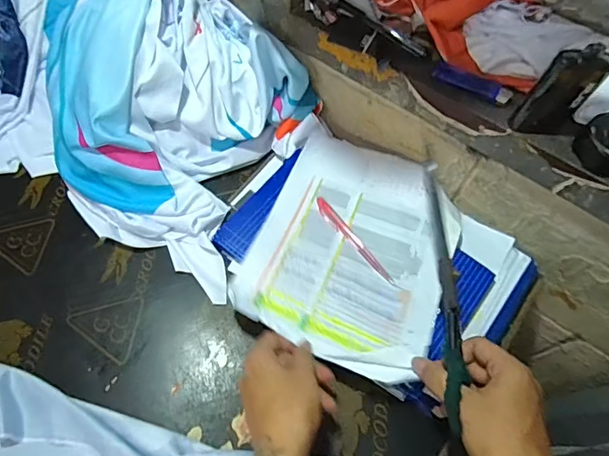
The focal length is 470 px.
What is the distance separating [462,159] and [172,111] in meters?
0.35

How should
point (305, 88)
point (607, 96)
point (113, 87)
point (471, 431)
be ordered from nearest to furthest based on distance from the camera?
point (471, 431), point (607, 96), point (113, 87), point (305, 88)

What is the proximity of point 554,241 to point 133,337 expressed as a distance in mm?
499

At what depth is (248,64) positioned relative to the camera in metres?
0.59

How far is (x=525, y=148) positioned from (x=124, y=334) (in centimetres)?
47.6

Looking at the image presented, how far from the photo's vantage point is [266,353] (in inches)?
17.60

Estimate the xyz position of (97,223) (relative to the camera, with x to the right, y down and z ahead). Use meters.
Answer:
(-0.270, -0.006, 0.581)

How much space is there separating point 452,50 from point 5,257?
58.1 cm

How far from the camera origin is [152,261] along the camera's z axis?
57.1 centimetres

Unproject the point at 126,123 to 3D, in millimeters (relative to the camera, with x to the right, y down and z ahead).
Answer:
(-219, -129, 548)

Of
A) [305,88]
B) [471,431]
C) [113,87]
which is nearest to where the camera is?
[471,431]

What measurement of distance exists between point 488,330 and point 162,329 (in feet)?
1.22

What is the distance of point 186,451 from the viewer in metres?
0.47

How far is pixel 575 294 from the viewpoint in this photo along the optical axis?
2.056 ft

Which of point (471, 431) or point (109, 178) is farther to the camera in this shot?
point (109, 178)

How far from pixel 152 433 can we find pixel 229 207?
0.28 metres

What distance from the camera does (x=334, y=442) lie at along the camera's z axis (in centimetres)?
50.2

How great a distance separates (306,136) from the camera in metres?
0.63

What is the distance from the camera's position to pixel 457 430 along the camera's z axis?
0.43 metres

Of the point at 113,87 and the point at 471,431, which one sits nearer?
the point at 471,431

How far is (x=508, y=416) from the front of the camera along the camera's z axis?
1.356ft

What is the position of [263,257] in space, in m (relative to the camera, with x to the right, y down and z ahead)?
(-0.050, 0.034, 0.551)
